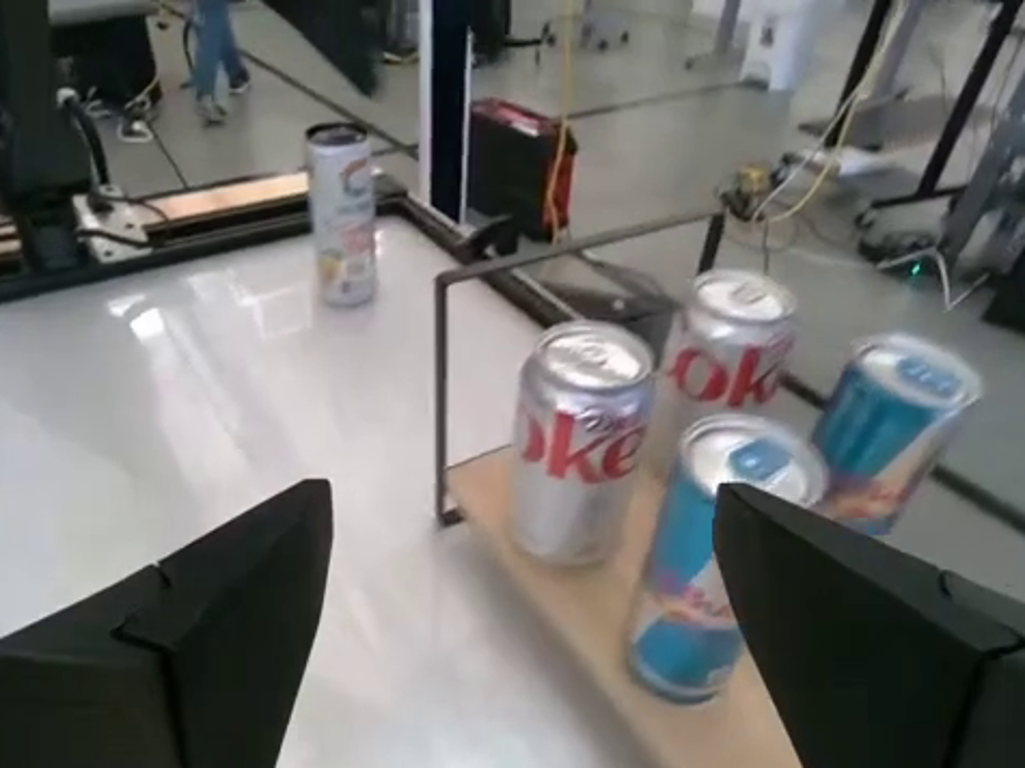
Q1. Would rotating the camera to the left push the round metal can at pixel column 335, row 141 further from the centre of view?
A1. no

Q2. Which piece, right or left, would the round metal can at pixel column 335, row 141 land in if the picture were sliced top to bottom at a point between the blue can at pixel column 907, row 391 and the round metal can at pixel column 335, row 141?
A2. left

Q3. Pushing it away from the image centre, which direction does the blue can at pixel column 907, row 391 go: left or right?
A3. right

